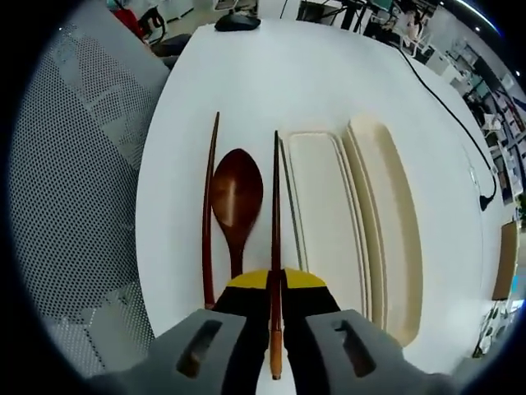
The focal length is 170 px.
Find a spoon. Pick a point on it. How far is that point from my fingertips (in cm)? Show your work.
Where the fingertips would meet: at (286, 264), depth ≈ 12.8 cm
Spoon: at (236, 188), depth ≈ 12.4 cm
Forward = object depth − fingertip depth = 12.4 − 12.8 = -0.4 cm
Right of the fingertips ≈ -3.7 cm
Down from the fingertips ≈ -5.8 cm
Straight-line distance = √(forward² + right² + down²) = √((-0.4)² + (-3.7)² + (-5.8)²) = 6.9 cm
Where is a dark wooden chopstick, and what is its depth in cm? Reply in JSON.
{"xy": [207, 206], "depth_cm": 13.3}
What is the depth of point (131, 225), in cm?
13.9
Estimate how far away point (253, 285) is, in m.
0.09
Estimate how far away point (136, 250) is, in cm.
11.7
